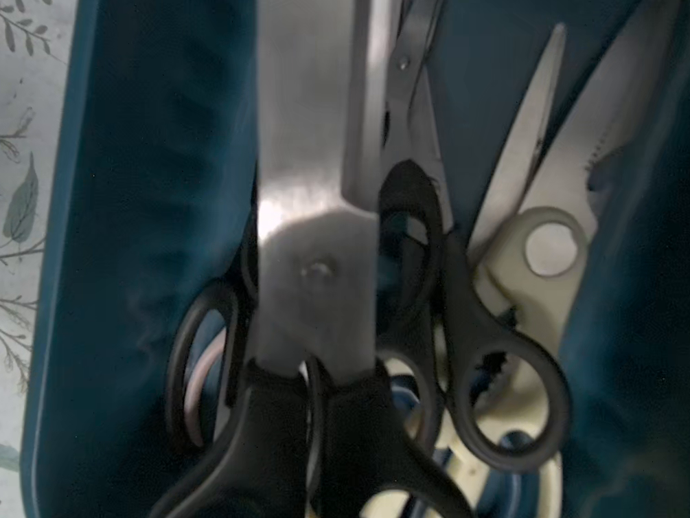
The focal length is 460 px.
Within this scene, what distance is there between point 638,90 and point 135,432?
184 mm

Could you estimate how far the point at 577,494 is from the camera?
145 millimetres

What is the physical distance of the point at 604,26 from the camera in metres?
0.139

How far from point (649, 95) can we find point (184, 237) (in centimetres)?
14.5

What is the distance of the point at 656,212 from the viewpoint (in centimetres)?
14.1

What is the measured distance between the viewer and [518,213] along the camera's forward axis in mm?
145

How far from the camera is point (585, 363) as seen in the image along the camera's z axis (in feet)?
0.495

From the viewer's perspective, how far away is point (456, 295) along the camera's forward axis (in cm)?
12.9

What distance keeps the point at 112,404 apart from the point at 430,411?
3.86 inches

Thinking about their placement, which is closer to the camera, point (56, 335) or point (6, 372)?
point (56, 335)

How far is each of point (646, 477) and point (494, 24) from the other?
125mm

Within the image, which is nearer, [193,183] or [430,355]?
[430,355]

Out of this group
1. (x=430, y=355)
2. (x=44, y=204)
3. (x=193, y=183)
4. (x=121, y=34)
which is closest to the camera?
(x=121, y=34)

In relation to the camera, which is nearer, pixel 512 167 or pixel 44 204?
pixel 512 167

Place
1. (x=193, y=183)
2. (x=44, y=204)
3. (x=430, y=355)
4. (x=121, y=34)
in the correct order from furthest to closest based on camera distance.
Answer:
(x=44, y=204) → (x=193, y=183) → (x=430, y=355) → (x=121, y=34)

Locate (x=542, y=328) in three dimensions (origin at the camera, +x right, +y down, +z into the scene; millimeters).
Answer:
(57, 19, 137)

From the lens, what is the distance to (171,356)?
164mm

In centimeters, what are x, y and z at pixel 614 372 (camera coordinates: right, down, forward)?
(8.2, 3.3, 14.6)

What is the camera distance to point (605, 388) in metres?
0.147

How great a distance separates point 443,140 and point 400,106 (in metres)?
0.017

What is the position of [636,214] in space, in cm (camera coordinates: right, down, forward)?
(8.5, -1.2, 14.2)

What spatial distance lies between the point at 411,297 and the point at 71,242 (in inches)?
3.44

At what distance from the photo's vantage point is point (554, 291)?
13.5cm
